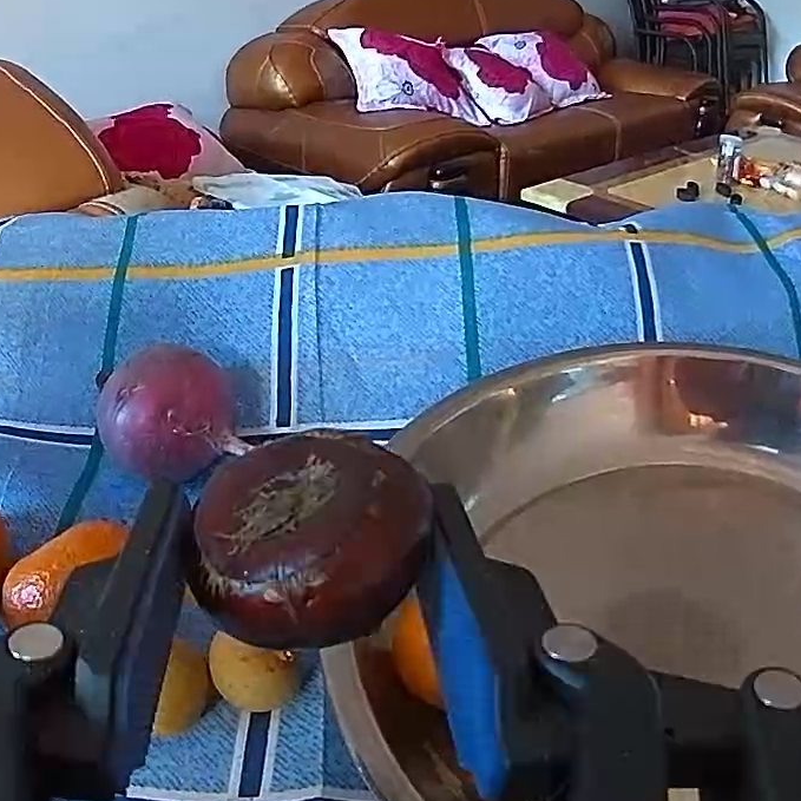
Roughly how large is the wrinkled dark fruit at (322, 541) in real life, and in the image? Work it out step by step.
True size: about 3.4 cm
Opposite edges: (194, 535), (424, 547)
Size in pixels = sqrt((424 - 194)^2 + (547 - 535)^2) = 230 px
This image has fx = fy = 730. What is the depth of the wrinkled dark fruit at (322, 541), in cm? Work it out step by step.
Depth = focal length * true size / size in pixels = 730 * 3.4 / 230 = 10.8 cm
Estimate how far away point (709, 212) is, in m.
0.322
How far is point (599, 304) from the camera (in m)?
0.288
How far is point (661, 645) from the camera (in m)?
0.180
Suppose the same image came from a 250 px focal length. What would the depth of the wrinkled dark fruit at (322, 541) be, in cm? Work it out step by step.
Depth = focal length * true size / size in pixels = 250 * 3.4 / 230 = 3.7 cm
